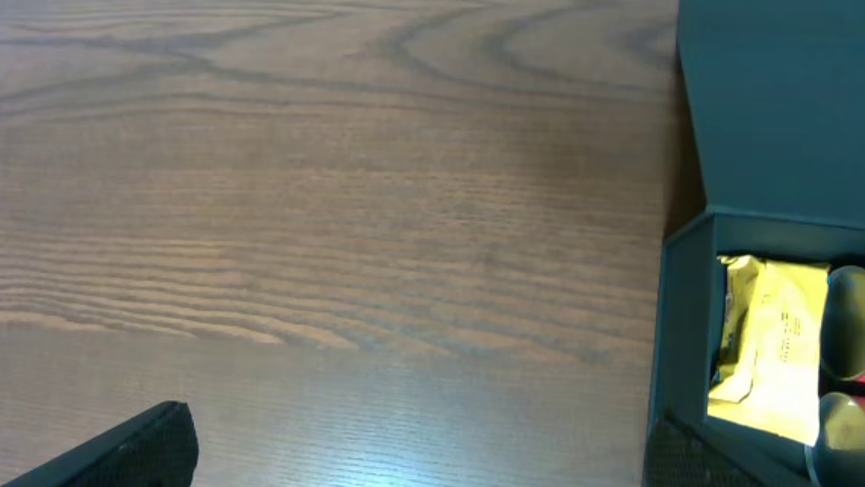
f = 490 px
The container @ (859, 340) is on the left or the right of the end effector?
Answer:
Hmm, right.
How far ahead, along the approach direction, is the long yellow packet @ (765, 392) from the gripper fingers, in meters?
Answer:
0.160 m from the fingertips.
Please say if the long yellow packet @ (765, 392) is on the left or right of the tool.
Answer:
Right, no doubt.
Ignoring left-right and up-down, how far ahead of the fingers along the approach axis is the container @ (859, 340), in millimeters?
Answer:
155 mm.
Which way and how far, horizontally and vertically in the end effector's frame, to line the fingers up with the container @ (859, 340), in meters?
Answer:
The in-plane displacement from the gripper axis to the container @ (859, 340) amounts to 0.250 m to the right and 0.092 m down.
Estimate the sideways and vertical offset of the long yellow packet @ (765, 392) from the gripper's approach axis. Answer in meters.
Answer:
The gripper should go 0.213 m to the right and 0.133 m down.
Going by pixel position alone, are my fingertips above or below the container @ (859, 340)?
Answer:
In the camera image, the fingertips are below the container @ (859, 340).
